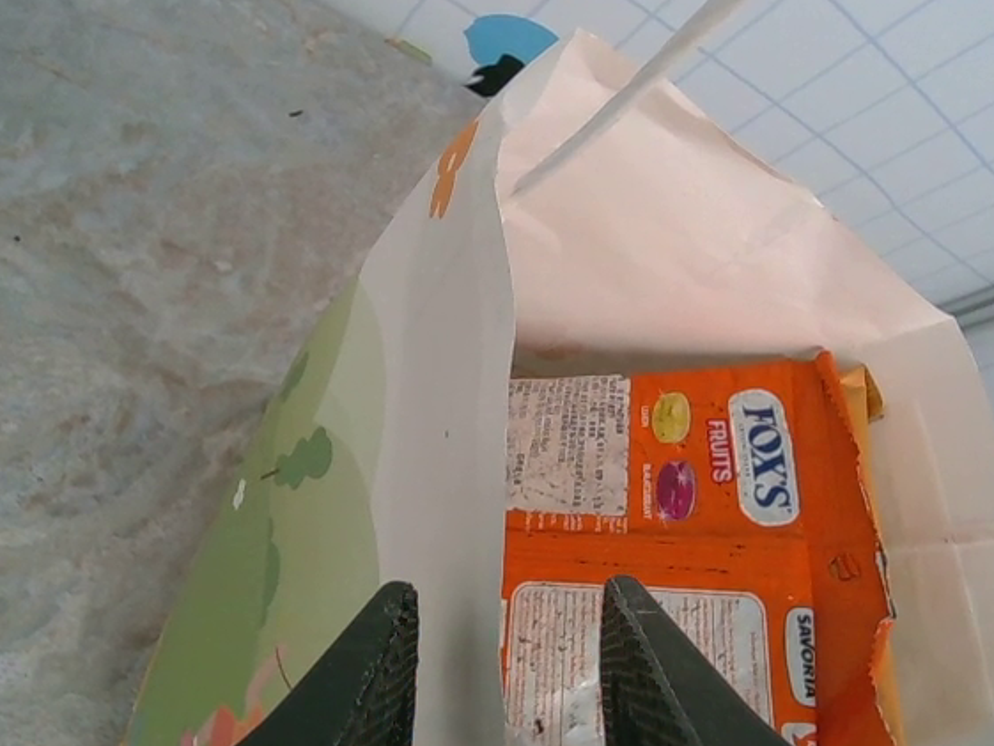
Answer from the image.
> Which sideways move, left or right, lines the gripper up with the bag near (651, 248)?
right
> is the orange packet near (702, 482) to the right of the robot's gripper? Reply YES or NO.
YES
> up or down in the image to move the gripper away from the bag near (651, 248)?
down
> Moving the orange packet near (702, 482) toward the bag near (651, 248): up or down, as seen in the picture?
up
